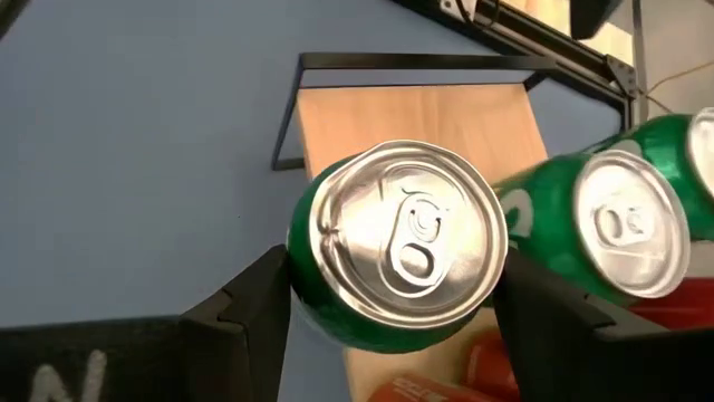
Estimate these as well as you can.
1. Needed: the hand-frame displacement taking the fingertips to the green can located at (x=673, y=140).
Looks like 0.140 m to the right, 0.023 m up and 0.076 m forward.
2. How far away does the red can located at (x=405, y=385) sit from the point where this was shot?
That's 0.197 m.
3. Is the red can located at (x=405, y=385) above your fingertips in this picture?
No.
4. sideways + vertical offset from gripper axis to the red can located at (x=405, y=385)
Slide 0.014 m to the right and 0.108 m down.
